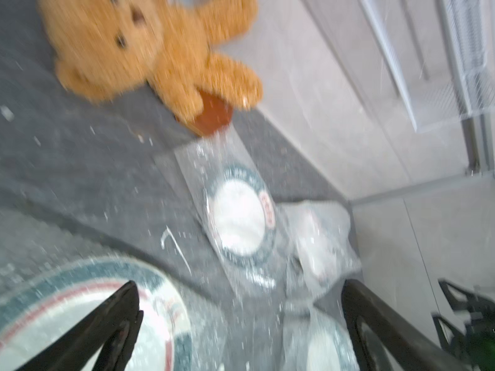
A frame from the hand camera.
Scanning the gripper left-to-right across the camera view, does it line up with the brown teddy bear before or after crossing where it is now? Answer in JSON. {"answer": "before"}
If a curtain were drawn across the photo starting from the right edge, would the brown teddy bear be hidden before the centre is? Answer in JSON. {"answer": "no"}
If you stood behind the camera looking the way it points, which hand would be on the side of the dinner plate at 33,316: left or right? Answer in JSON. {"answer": "left"}
